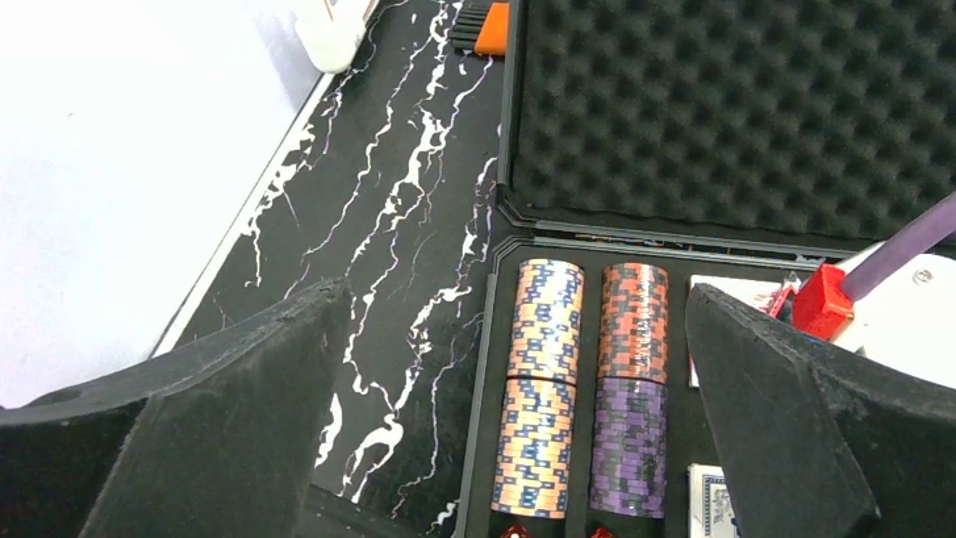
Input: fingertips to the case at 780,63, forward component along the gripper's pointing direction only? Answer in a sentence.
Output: The forward distance from the fingertips along the tool axis to the case at 780,63 is 0.199 m.
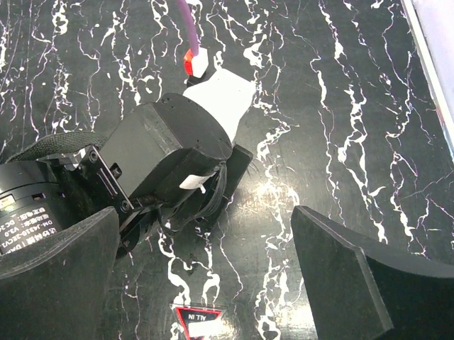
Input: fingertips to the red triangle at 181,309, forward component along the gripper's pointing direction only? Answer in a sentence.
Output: The forward distance from the fingertips along the tool axis to the red triangle at 181,309 is 0.032 m.
